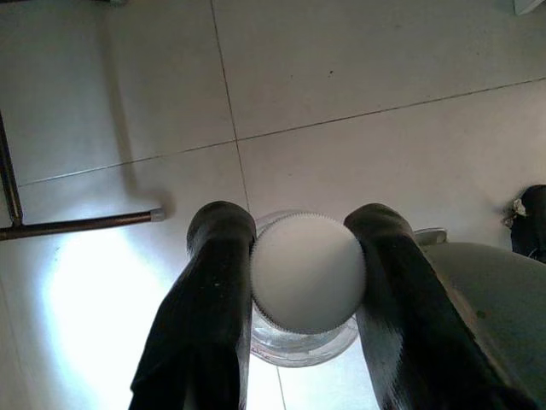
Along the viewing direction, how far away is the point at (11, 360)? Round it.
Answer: Approximately 82 cm.
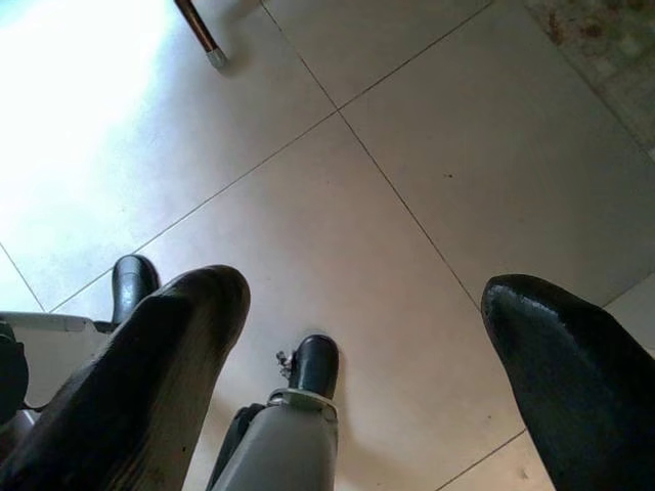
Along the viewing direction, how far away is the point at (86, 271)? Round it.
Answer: Approximately 68 cm.
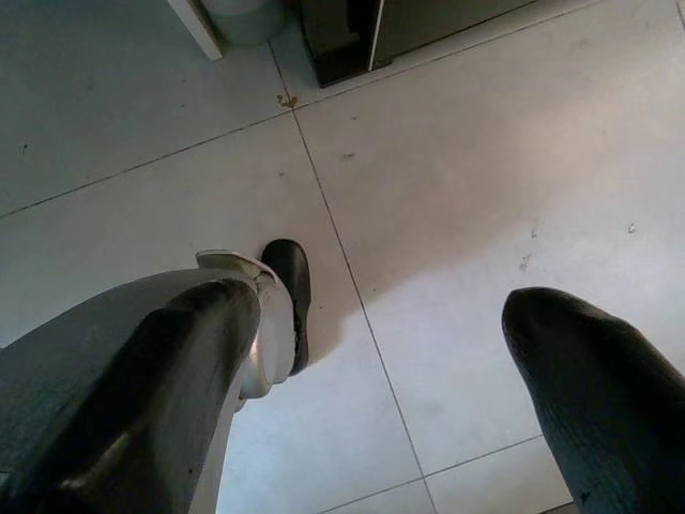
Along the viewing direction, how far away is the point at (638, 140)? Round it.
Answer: Approximately 61 cm.
